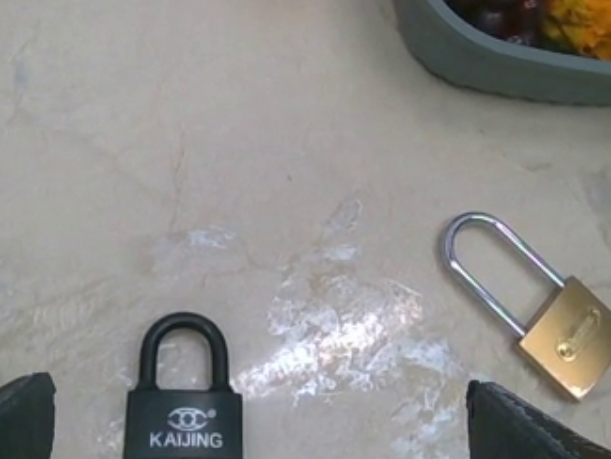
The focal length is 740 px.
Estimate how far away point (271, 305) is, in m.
0.378
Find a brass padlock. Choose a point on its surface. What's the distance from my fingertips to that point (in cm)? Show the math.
Where the fingertips would meet: pixel (257, 392), depth ≈ 14.8 cm
Brass padlock: pixel (576, 335), depth ≈ 39.6 cm
Forward = object depth − fingertip depth = 39.6 − 14.8 = 24.8 cm
Right of the fingertips ≈ 15.9 cm
Down from the fingertips ≈ 1.1 cm
Distance = √(forward² + right² + down²) = √(24.8² + 15.9² + 1.1²) = 29.5 cm
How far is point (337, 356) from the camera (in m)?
0.377
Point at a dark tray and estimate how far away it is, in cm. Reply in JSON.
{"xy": [470, 59], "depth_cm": 40.8}
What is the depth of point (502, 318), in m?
0.403
